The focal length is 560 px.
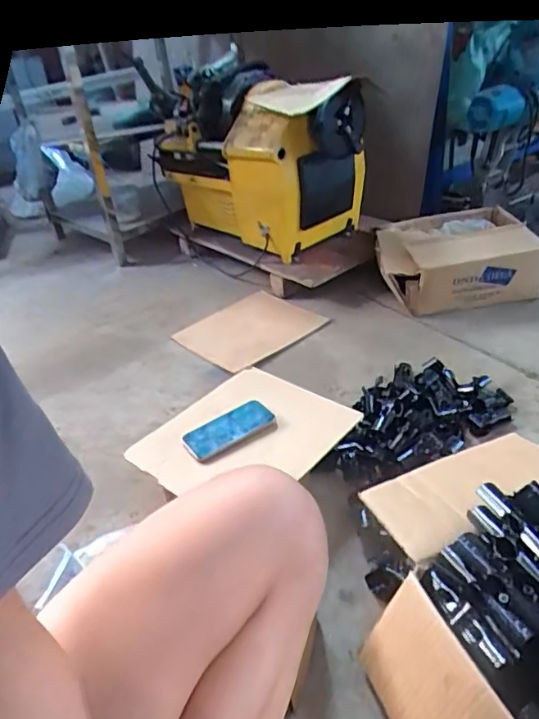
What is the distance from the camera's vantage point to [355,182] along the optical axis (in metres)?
1.526

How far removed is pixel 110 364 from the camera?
4.406ft

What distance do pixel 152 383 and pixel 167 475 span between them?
1.538ft

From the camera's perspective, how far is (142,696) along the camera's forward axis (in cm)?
41.7

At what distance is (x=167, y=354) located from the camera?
136.3 cm

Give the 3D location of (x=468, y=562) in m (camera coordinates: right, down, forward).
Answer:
(0.218, 0.222, 0.612)

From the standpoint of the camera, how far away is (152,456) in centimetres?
87.6

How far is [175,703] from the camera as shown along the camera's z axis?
1.382ft

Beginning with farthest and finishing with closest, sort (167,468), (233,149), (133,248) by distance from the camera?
1. (133,248)
2. (233,149)
3. (167,468)

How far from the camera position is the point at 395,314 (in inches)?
54.22

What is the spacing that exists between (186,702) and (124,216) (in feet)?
5.469

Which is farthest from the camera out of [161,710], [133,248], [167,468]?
[133,248]

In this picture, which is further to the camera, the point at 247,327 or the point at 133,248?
the point at 133,248

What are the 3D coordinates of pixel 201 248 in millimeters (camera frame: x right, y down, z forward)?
(-216, -355, 1793)

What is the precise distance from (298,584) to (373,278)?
110.8 cm

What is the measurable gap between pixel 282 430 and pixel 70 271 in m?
1.257

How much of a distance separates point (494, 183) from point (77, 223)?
4.572 ft

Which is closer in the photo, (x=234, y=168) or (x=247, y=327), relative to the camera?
(x=247, y=327)

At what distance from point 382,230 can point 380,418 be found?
0.790 m

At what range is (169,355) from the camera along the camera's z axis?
1358mm

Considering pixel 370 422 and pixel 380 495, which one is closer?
pixel 380 495

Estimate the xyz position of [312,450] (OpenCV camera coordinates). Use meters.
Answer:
(0.068, 0.145, 0.890)

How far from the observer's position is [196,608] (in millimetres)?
430
